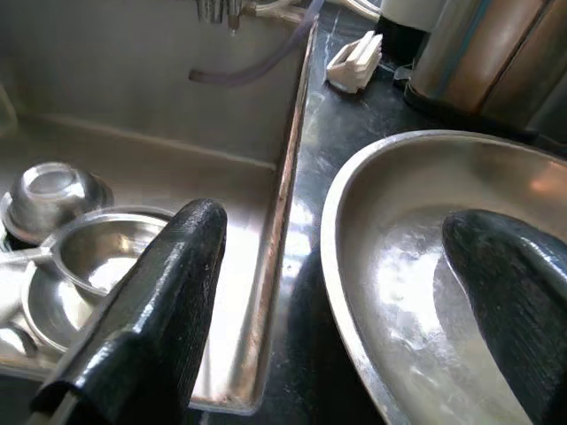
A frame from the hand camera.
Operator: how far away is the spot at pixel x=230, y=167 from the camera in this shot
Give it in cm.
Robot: 52.3 cm
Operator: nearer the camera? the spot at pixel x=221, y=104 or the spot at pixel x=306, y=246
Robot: The spot at pixel x=306, y=246
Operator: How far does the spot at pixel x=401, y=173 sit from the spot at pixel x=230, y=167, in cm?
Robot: 37.5 cm
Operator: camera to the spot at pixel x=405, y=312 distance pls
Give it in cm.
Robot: 13.6 cm
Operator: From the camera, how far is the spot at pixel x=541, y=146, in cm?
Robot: 26.4 cm
